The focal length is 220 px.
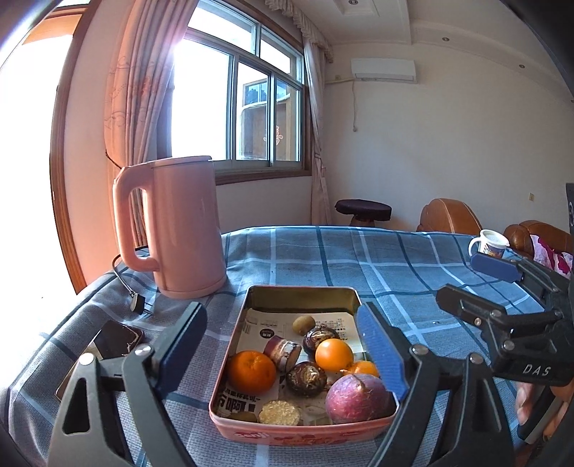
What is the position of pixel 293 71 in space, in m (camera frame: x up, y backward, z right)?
(2.028, -1.955, 0.150)

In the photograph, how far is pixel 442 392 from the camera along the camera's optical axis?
0.151 metres

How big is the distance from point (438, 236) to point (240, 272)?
1.711ft

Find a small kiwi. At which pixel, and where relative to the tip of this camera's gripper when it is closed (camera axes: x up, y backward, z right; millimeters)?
(304, 325), offset (-63, -128, 30)

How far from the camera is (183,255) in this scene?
32.3cm

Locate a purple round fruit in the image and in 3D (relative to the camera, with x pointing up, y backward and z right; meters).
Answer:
(356,399), at (-0.109, -0.122, 0.054)

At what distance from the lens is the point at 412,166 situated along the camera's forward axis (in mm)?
2055

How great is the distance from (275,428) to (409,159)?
266.6 cm

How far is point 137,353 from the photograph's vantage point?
0.215 feet

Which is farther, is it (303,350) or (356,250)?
(356,250)

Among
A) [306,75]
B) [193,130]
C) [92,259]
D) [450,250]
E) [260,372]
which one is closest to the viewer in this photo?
[260,372]

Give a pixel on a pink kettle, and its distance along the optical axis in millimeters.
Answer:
(179,230), 310 millimeters

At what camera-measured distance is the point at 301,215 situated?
2384 mm

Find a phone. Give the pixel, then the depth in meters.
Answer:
[111,341], 0.207 meters

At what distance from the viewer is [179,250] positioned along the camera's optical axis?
31.9 centimetres

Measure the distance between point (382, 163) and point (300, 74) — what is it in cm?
140.7

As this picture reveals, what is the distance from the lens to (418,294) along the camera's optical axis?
0.342 meters

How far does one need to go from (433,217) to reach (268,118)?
5.409 ft

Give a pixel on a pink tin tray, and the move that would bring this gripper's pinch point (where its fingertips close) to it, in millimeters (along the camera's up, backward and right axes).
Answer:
(305, 291), offset (-28, -167, 34)

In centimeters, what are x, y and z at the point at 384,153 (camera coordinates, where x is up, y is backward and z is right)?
(107.2, -217.6, 119.5)

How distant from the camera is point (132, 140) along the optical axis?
67.0 cm

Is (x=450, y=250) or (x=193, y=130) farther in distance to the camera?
(x=193, y=130)
